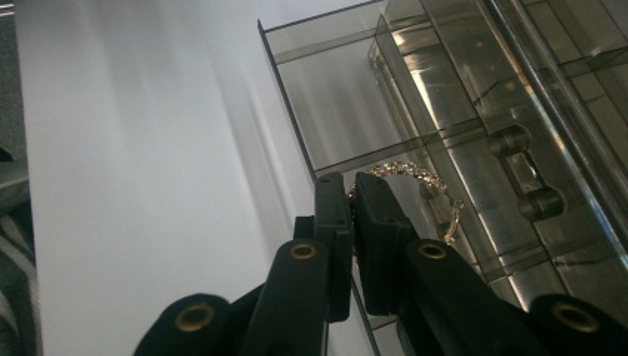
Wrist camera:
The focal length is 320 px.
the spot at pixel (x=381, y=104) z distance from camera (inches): 8.7
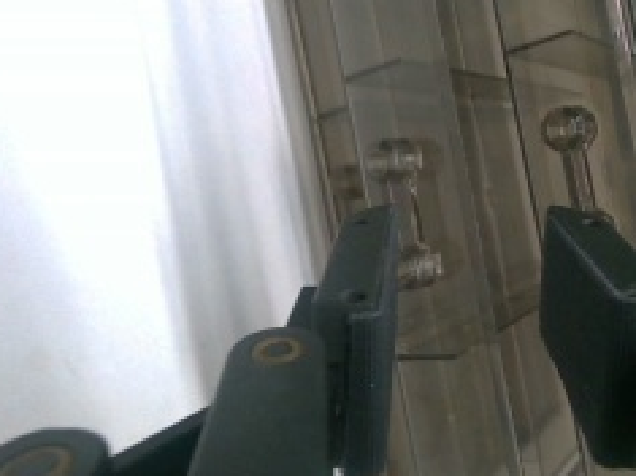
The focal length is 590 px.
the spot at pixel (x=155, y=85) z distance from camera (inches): 6.3
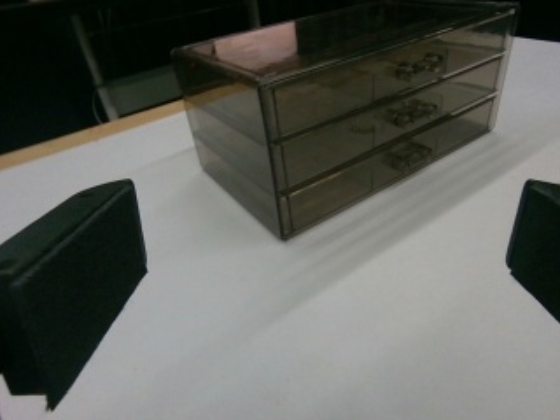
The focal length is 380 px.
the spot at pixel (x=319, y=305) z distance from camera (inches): 8.2
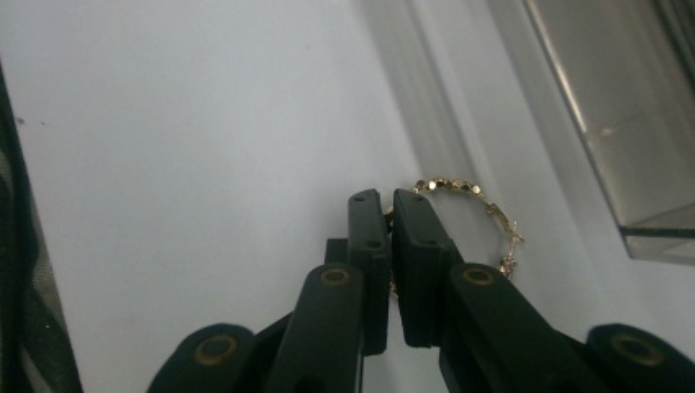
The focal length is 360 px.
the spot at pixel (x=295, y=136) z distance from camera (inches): 4.6
